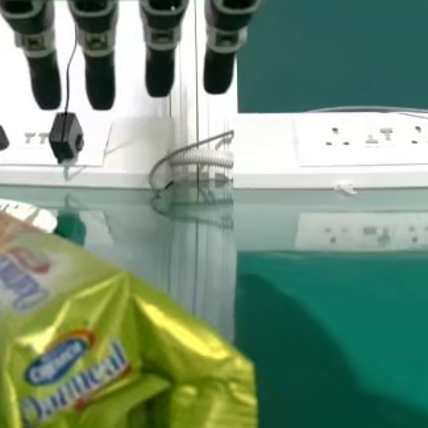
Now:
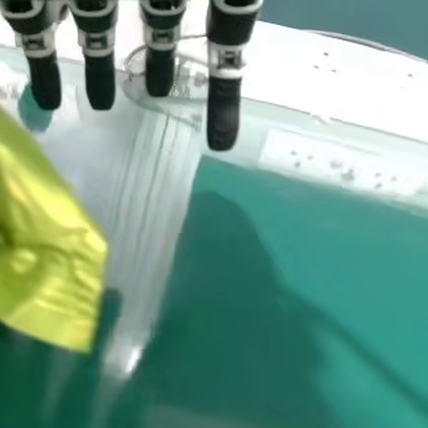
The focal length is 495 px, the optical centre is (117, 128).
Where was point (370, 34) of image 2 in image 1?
[371, 100]
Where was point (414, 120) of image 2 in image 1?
out of view
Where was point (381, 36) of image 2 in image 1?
[381, 99]
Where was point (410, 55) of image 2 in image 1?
[413, 110]
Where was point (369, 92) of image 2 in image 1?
[384, 155]
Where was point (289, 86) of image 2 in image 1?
[307, 168]
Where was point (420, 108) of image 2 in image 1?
out of view
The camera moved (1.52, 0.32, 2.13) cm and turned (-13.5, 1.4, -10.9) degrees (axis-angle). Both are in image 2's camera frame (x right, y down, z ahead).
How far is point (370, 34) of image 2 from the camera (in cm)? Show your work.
Same point in image 1: (371, 100)
Lens distortion: too large to triangulate
Estimated depth ≈ 61.1 cm
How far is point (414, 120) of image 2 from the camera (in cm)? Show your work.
Same point in image 1: out of view, so can't triangulate
Estimated depth ≈ 54.6 cm
